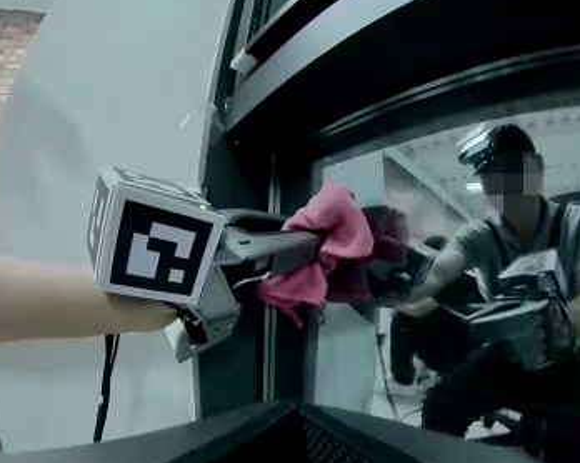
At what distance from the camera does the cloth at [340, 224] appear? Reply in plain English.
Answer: 225 mm from the camera.
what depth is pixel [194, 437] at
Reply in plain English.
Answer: It's roughly 61 mm from the lens.
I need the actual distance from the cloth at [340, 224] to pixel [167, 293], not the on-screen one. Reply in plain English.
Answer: ~153 mm
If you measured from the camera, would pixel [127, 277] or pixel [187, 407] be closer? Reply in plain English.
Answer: Looks like pixel [127, 277].
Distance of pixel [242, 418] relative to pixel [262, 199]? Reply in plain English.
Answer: I'd say 300 mm.
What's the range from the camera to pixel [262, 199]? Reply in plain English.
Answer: I'd say 354 mm.
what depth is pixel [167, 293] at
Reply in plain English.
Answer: Depth: 147 mm.
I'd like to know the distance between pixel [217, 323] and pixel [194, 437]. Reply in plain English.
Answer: Close to 142 mm.
